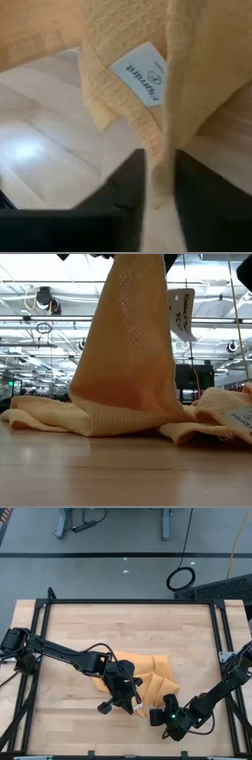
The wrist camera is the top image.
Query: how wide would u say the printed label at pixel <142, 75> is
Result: 2.1 cm.
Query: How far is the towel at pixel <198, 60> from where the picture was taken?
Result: 9.4 cm.
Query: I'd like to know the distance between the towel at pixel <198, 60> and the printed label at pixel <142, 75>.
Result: 2.4 cm.
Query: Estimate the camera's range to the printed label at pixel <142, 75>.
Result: 10.5 cm.
